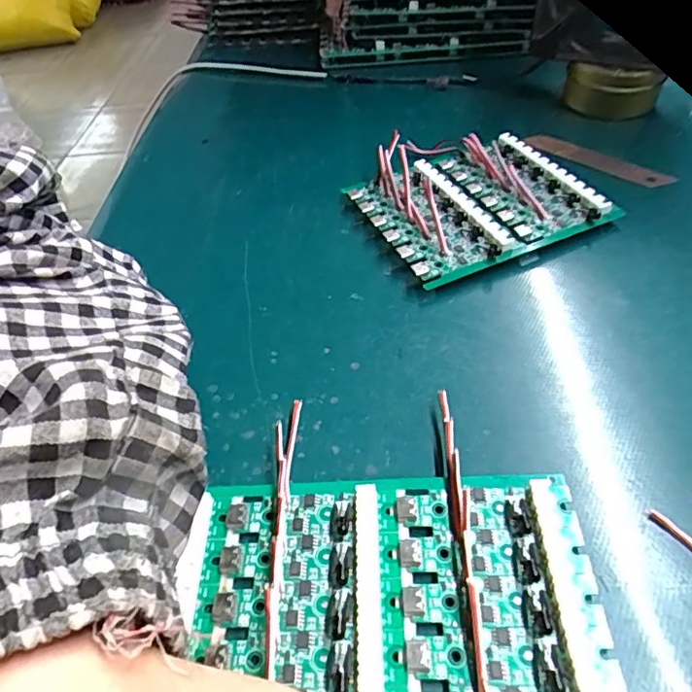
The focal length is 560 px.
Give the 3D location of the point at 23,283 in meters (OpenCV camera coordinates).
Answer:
(-0.125, -0.024, 0.217)

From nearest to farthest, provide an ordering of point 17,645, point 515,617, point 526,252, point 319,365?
point 17,645 < point 515,617 < point 319,365 < point 526,252

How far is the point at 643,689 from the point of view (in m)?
0.166

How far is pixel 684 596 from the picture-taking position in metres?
0.181

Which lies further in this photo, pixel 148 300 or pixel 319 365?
pixel 319 365

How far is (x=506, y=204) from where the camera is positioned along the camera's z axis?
0.308m

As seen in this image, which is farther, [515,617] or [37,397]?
[515,617]

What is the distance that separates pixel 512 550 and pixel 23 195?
0.774 feet

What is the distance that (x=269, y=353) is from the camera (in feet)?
0.879

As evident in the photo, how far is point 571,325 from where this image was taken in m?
0.260

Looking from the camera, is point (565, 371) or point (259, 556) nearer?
point (259, 556)

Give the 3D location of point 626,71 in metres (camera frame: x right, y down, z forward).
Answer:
(0.176, -0.173, 0.350)

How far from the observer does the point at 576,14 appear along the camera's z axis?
339 millimetres

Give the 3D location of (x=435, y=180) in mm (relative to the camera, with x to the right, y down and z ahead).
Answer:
(53, -98, 329)

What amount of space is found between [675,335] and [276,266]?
202 mm

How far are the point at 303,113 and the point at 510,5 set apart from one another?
0.177 meters

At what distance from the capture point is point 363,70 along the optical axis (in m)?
0.455

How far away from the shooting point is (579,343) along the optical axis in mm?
254

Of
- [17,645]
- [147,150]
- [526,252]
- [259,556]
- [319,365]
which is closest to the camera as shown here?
[17,645]

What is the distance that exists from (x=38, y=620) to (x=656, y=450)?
211 millimetres

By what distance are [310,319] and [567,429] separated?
0.131 metres

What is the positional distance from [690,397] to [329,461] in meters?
0.150

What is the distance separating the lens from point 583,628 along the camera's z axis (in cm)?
17.3
